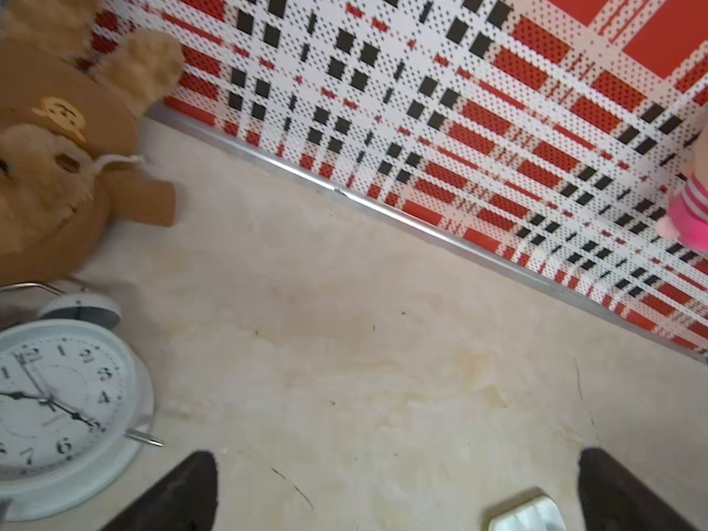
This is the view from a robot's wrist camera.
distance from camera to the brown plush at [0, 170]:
11 inches
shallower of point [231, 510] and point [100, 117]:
point [231, 510]
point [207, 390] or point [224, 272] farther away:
point [224, 272]
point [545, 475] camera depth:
16 inches
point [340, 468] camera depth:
14 inches
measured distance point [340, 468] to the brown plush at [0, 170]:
13 inches
